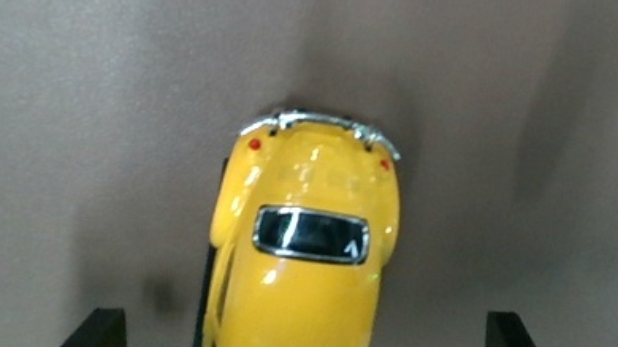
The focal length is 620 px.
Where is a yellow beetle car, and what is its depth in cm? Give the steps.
Location: (305, 221)
Opposite edges: (205, 282), (374, 312)
Size in pixels = √((374 − 205)² + (312 − 282)²) = 172 px
True size ≈ 4.2 cm
Distance from the camera = focal length × true size / size in pixels = 620 × 4.2 / 172 = 15.1 cm
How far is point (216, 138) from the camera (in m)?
0.165
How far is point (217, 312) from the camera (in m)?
0.148
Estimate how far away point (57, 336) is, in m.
0.171
